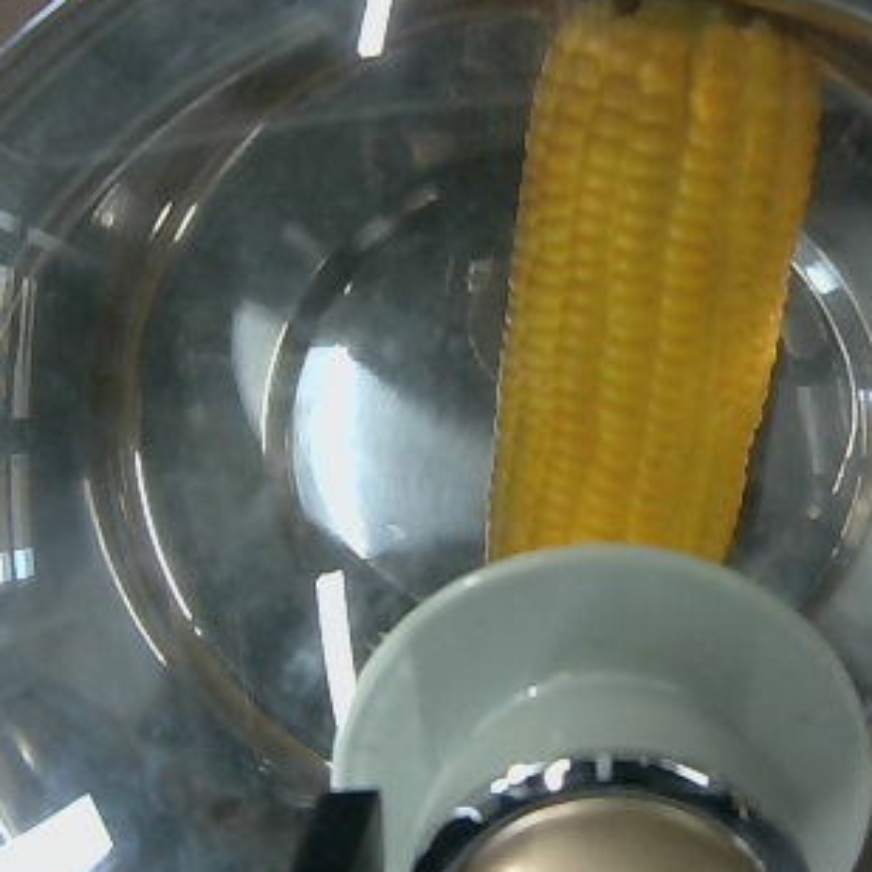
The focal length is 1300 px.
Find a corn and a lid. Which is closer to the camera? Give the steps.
Corn: pixel (670, 139), depth: about 21.0 cm
Lid: pixel (136, 450), depth: about 26.2 cm
Depths: 21.0 < 26.2
Closer to the camera: corn
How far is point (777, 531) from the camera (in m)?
0.300
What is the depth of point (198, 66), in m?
0.181
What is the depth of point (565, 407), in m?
0.230
